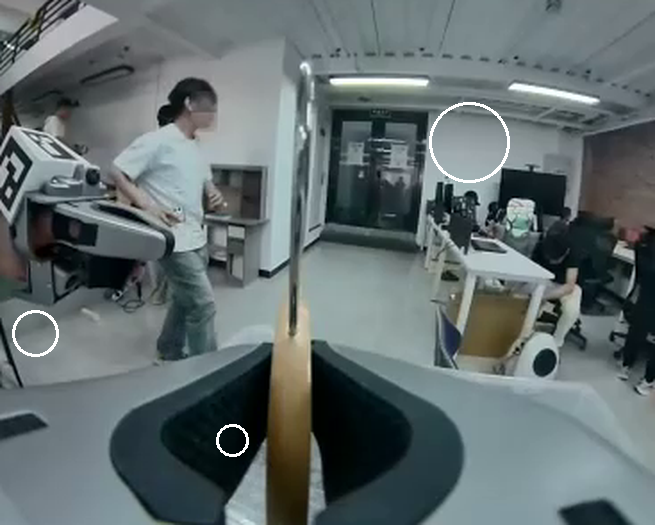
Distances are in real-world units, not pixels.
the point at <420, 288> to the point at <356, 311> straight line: 107 cm
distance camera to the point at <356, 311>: 270 cm
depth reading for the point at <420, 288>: 331 cm
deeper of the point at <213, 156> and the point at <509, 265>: The point at <213, 156>
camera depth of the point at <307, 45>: 264 cm
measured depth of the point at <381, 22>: 205 cm
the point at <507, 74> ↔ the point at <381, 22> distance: 179 cm
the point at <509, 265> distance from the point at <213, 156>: 321 cm
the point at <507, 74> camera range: 254 cm
